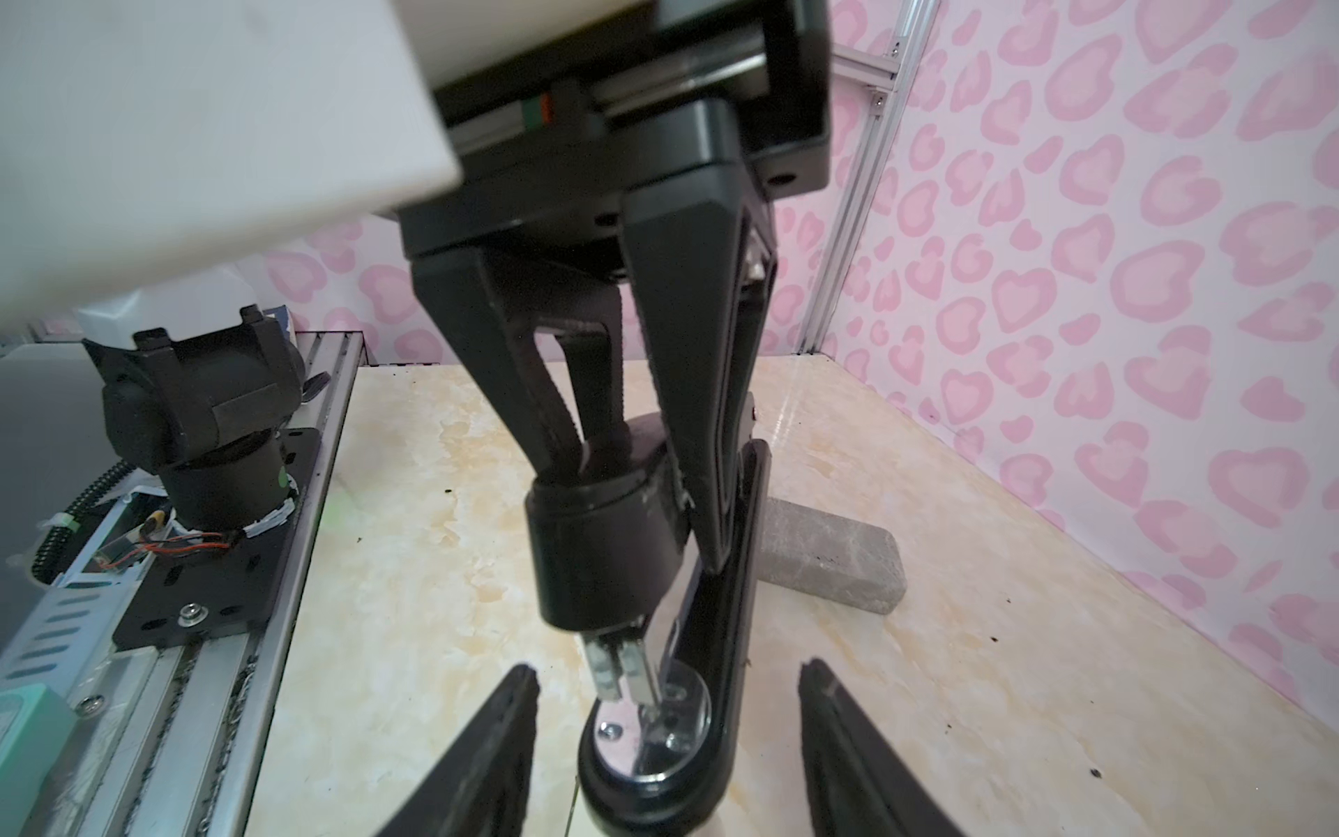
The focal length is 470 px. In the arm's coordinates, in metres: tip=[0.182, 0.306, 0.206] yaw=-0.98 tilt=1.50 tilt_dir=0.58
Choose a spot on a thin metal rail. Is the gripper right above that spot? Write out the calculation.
Thin metal rail: pixel (616, 667)
Going straight down, the gripper lands at: (656, 703)
Offset right in the picture ≈ -0.010 m
Offset up in the picture ≈ 0.002 m
Picture right, in the arm's axes = (cos(yaw), sin(yaw)) = (cos(-0.98), sin(-0.98)) = (0.557, -0.830)
Picture up, in the arm's axes = (-sin(yaw), cos(yaw)) = (0.830, 0.557)
Move = offset right * picture right + offset up * picture up = -0.010 * (0.557, -0.830) + 0.002 * (0.830, 0.557) = (-0.004, 0.009) m
Goal = tip + move = (0.182, 0.306) + (-0.004, 0.009) = (0.178, 0.315) m
Distance to move = sqrt((-0.004)^2 + 0.009^2) = 0.010 m
Lined up (within 0.02 m)? 0.010 < 0.02, so yes
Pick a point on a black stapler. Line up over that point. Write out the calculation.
Black stapler: pixel (694, 725)
Going straight down, the gripper lands at: (656, 703)
Offset right in the picture ≈ 0.010 m
Offset up in the picture ≈ 0.001 m
Picture right, in the arm's axes = (cos(yaw), sin(yaw)) = (cos(-0.98), sin(-0.98)) = (0.557, -0.830)
Picture up, in the arm's axes = (-sin(yaw), cos(yaw)) = (0.830, 0.557)
Move = offset right * picture right + offset up * picture up = 0.010 * (0.557, -0.830) + 0.001 * (0.830, 0.557) = (0.006, -0.008) m
Goal = tip + move = (0.182, 0.306) + (0.006, -0.008) = (0.188, 0.298) m
Distance to move = sqrt(0.006^2 + (-0.008)^2) = 0.010 m
Lined up to begin with (within 0.02 m)? 0.010 < 0.02, so yes
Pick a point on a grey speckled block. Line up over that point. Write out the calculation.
Grey speckled block: pixel (824, 554)
Going straight down, the gripper lands at: (656, 703)
Offset right in the picture ≈ 0.159 m
Offset up in the picture ≈ 0.214 m
Picture right, in the arm's axes = (cos(yaw), sin(yaw)) = (cos(-0.98), sin(-0.98)) = (0.557, -0.830)
Picture up, in the arm's axes = (-sin(yaw), cos(yaw)) = (0.830, 0.557)
Move = offset right * picture right + offset up * picture up = 0.159 * (0.557, -0.830) + 0.214 * (0.830, 0.557) = (0.266, -0.013) m
Goal = tip + move = (0.182, 0.306) + (0.266, -0.013) = (0.448, 0.293) m
Distance to move = sqrt(0.266^2 + (-0.013)^2) = 0.266 m
Lined up to begin with (within 0.02 m)? 0.266 >= 0.02, so no
